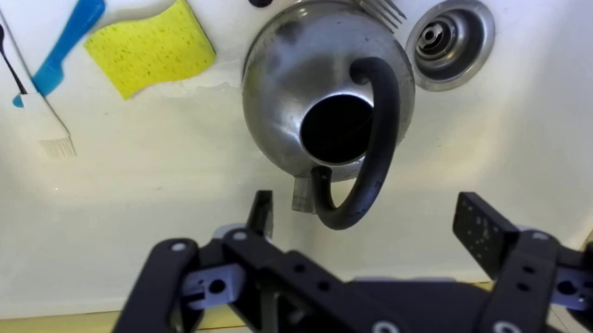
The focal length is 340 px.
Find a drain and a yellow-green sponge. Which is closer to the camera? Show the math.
Drain: at (451, 44), depth ≈ 43.1 cm
Yellow-green sponge: at (151, 51), depth ≈ 36.9 cm
Comparison: 36.9 < 43.1
Closer to the camera: yellow-green sponge
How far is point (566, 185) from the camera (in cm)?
39.9
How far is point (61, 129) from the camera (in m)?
0.418
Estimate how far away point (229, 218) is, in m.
0.514
